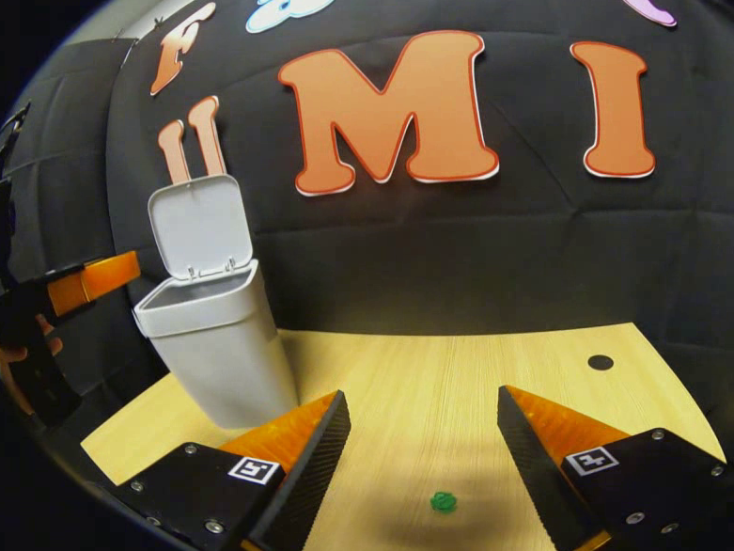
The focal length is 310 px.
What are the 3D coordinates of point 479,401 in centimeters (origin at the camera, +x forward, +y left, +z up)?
(40.1, -16.4, -22.3)

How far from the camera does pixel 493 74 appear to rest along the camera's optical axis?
337mm

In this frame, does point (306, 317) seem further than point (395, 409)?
Yes

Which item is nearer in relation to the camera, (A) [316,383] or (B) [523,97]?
(B) [523,97]

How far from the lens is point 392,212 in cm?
50.7

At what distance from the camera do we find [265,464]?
81 millimetres

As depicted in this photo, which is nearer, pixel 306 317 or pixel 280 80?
pixel 280 80

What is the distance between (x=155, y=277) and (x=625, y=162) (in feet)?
4.07

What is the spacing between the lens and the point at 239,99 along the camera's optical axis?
46.7cm

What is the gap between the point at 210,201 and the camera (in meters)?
0.46

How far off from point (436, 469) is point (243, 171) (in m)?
0.67

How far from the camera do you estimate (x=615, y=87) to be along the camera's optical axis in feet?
0.88

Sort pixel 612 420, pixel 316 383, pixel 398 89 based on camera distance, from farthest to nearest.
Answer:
pixel 316 383
pixel 398 89
pixel 612 420

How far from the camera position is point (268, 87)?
0.45 metres

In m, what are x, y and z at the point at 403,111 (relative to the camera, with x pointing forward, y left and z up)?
(0.410, -0.049, 0.294)

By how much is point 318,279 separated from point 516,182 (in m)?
0.44

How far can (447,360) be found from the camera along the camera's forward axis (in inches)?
20.65

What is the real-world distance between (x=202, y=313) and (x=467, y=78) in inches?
21.55

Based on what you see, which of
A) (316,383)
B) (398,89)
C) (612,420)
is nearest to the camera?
(612,420)

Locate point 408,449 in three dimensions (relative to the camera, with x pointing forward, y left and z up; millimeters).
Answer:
(352, -47, -276)

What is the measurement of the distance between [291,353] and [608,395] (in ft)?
2.08

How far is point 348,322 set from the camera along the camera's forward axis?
0.66m

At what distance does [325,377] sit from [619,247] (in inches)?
24.57
